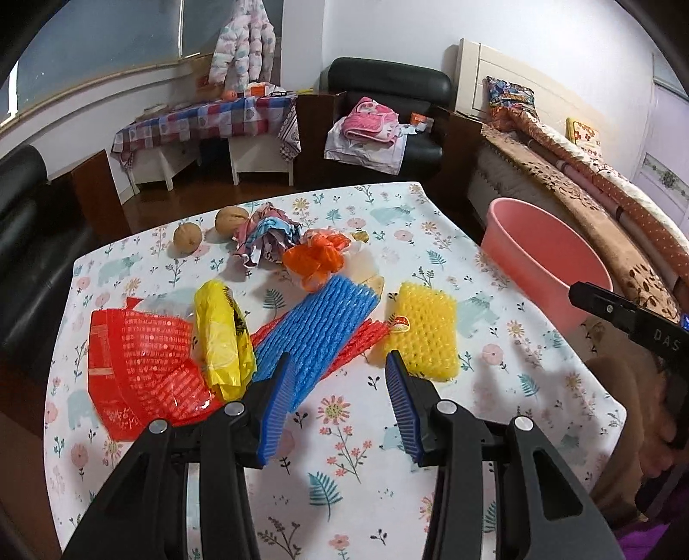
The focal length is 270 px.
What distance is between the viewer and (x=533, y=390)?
0.168 m

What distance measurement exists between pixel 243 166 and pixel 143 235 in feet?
4.357

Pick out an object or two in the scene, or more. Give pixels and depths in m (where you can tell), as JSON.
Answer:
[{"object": "bucket", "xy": [543, 268]}, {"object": "black armchair", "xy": [391, 77], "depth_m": 1.236}, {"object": "floral tablecloth", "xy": [353, 430], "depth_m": 0.153}, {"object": "blue foam net", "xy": [322, 324]}, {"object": "red mesh bag", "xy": [138, 358]}, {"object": "yellow foam net", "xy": [423, 333]}]

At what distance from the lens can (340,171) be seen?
1.260m

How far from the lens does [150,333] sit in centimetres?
12.0

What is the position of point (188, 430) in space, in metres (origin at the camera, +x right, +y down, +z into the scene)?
(-0.050, 0.045, 0.067)

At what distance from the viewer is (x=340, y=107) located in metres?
1.167

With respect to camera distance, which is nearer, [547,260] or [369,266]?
[369,266]

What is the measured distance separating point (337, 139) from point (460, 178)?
25.77 inches

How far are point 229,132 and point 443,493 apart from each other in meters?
1.543

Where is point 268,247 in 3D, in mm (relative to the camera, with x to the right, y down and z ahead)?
(-66, -41, 232)

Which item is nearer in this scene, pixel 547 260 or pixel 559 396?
pixel 559 396

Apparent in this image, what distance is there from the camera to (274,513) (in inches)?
4.33

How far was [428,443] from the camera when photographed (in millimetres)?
65

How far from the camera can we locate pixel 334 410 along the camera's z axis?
0.162 meters

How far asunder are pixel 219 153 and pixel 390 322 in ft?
6.703

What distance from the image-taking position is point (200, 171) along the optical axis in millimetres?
1611

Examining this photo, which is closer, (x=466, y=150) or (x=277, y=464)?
(x=277, y=464)
